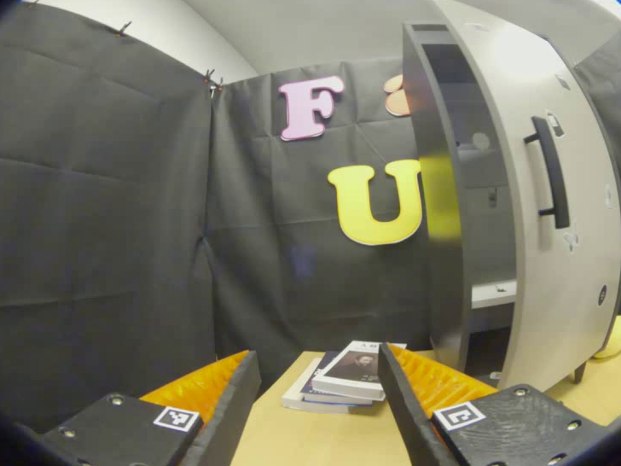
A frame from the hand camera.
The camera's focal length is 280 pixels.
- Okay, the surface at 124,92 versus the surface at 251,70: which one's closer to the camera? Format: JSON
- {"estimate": "surface at 124,92"}
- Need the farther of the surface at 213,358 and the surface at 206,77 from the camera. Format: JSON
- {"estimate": "surface at 206,77"}
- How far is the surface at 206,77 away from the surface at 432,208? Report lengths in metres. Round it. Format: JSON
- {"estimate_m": 1.33}
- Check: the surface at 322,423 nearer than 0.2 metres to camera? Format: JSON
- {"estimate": false}
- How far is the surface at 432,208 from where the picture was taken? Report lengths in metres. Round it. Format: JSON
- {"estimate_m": 0.64}
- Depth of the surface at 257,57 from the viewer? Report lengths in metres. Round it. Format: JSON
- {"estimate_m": 2.26}
